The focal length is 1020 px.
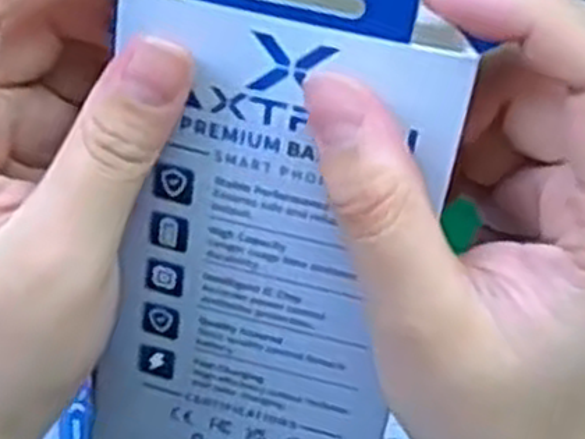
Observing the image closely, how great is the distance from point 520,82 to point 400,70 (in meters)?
0.028

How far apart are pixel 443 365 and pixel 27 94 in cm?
11.9

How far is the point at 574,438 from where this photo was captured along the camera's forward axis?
22.8cm

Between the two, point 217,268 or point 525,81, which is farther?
point 217,268

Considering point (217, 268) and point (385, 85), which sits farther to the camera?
point (217, 268)

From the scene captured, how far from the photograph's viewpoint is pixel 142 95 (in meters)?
0.216

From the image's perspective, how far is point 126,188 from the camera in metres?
0.224

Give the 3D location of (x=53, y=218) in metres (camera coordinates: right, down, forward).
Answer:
(-0.052, 0.000, 0.222)

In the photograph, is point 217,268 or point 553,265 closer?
point 553,265

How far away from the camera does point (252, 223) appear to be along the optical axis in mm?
240

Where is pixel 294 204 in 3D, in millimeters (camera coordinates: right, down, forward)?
(0, -4, 235)

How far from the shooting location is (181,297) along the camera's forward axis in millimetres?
255

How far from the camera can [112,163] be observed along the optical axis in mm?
220

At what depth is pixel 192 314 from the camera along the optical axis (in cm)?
25.7

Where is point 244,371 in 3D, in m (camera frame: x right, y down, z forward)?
(-0.012, 0.039, 0.264)

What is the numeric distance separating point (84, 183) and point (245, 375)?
0.073 metres

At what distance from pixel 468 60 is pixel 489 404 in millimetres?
73

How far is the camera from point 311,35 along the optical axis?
213 millimetres

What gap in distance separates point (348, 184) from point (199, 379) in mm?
85

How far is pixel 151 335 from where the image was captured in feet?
0.867

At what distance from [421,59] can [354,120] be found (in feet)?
0.067
